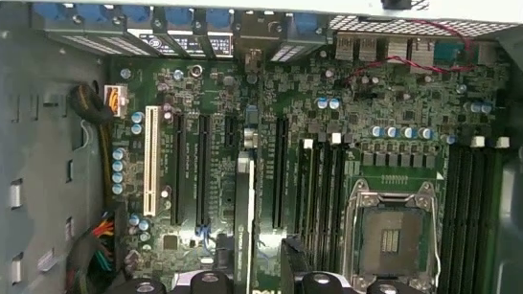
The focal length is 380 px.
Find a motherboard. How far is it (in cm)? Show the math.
Location: (322, 148)
Edge pixels: (127, 206), (447, 194)
Size in the image = sqrt((447 - 127)^2 + (206 - 194)^2) = 320 px
True size: about 26.3 cm
Depth = focal length * true size / size in the image = 380 * 26.3 / 320 = 31.2 cm
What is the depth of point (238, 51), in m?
0.24
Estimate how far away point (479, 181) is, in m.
0.31
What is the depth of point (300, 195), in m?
0.31
